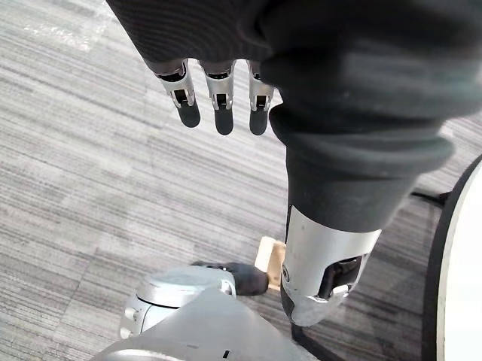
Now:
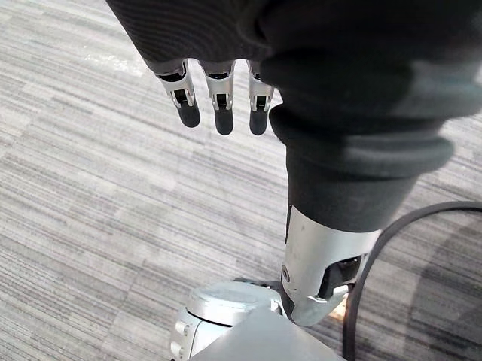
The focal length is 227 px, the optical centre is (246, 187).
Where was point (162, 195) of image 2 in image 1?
[115, 182]
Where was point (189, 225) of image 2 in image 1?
[145, 212]
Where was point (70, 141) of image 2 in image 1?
[7, 121]
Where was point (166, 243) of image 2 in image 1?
[120, 230]
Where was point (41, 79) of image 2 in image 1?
out of view
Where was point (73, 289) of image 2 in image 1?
[18, 281]
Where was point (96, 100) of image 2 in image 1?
[37, 76]
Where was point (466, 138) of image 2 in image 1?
hidden
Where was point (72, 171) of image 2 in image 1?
[11, 155]
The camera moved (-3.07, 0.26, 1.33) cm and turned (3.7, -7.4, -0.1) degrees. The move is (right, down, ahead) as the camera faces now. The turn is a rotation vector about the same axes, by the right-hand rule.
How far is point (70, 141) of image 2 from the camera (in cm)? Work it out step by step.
Same point in image 1: (7, 121)
Lens distortion: small
Without the rotation = (7, 121) rotated by (-3.7, 7.4, 0.1) degrees = (65, 143)
Shift in x = 65 - 70 = -5 px, too small to triangulate
Depth ≈ 62.7 cm
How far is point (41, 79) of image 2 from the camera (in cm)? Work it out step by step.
Same point in image 1: out of view, so can't triangulate
Depth ≈ 69.8 cm
